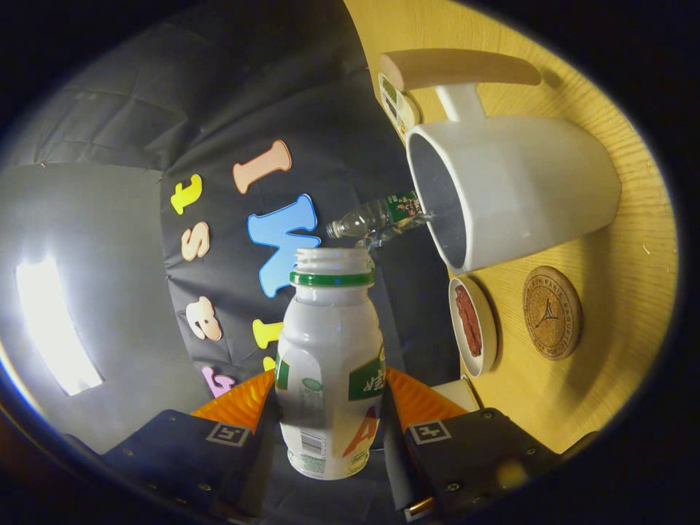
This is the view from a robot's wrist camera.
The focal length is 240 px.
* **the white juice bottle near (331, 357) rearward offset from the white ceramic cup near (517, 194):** 40 mm
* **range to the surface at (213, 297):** 950 mm
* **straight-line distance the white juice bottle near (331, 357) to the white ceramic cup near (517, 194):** 92 mm
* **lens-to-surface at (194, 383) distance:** 1183 mm
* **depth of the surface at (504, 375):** 198 mm
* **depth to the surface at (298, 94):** 719 mm
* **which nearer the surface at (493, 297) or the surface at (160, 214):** the surface at (493, 297)
